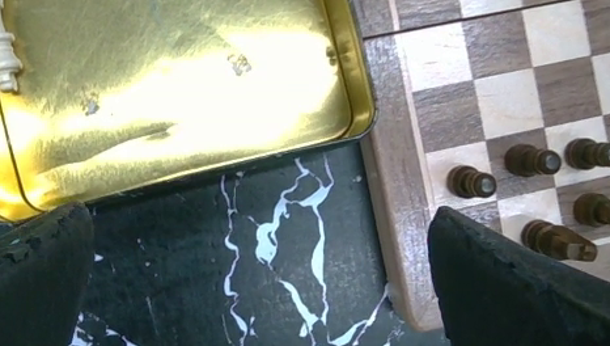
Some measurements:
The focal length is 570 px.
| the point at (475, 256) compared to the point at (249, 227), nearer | point at (475, 256) |
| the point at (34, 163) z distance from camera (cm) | 27 |
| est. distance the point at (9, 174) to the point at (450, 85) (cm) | 22 |
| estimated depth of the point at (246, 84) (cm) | 28 |
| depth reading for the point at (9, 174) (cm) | 26 |
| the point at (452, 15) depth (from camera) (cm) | 27 |
